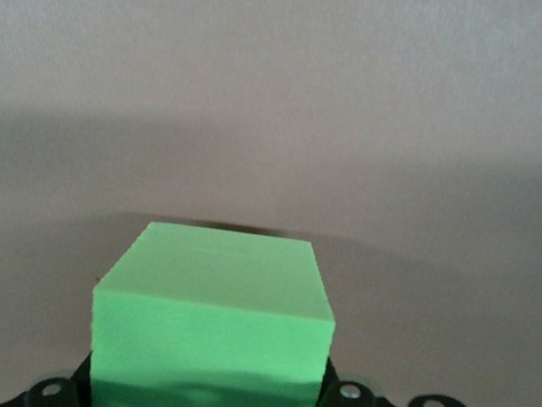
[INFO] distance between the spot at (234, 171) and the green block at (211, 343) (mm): 88
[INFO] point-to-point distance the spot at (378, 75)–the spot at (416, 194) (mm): 51
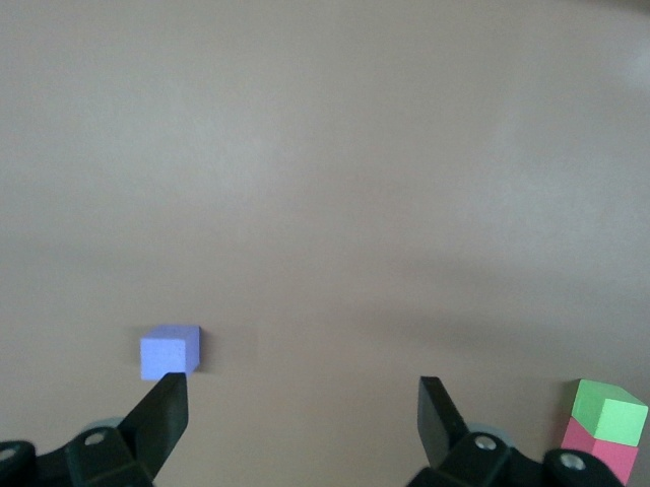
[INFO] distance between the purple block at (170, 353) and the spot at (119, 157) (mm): 288
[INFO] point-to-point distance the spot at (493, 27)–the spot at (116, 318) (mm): 683
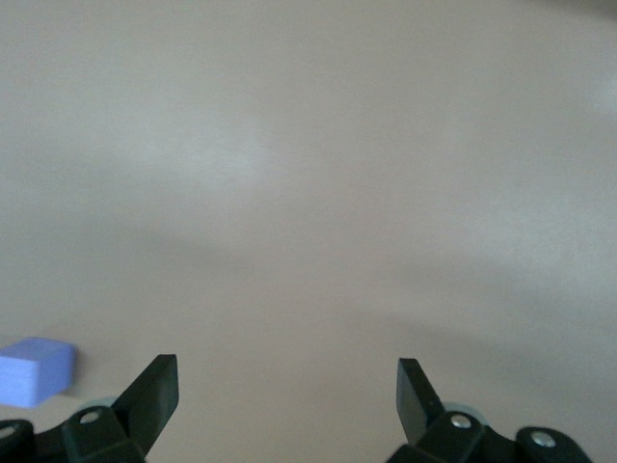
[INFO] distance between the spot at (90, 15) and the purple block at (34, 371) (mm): 438
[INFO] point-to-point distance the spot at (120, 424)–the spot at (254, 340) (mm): 367
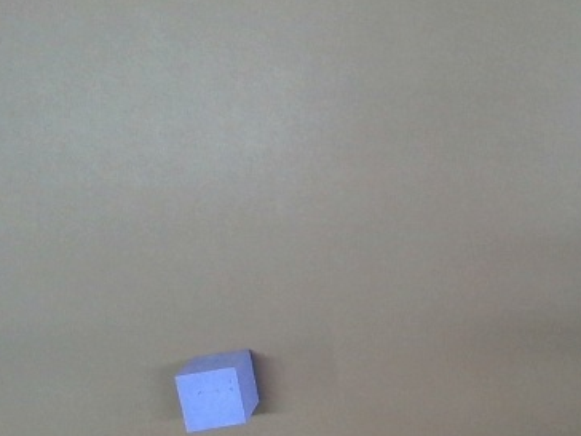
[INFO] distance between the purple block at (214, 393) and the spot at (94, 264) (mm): 192
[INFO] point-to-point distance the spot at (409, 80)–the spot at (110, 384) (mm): 450
